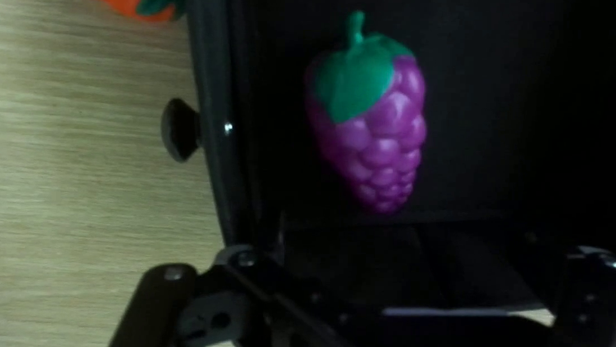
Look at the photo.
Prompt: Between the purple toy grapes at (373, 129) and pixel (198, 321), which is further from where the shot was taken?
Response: The purple toy grapes at (373, 129).

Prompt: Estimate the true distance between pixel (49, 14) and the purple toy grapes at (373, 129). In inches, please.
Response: Around 5.4 inches.

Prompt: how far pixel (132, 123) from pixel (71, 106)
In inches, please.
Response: Around 1.0 inches.

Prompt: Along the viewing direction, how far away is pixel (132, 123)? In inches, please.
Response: Around 7.4 inches.

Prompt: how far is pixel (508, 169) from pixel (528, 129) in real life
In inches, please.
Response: Around 0.9 inches.

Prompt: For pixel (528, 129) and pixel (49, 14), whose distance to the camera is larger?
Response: Pixel (528, 129).

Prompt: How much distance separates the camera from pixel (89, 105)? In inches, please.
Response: Around 7.3 inches.

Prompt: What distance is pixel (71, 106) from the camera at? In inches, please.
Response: Around 7.3 inches.

